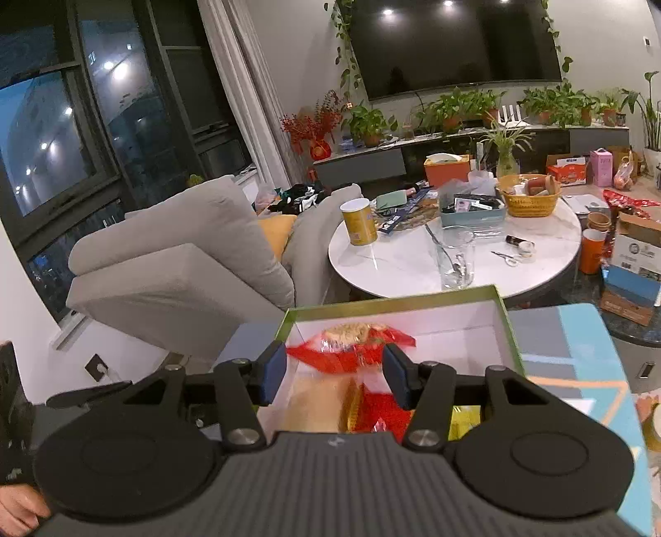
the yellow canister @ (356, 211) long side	13.5 centimeters
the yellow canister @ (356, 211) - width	7.8 centimeters
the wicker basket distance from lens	70.7 centimeters
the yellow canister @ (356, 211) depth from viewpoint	82.0 centimeters
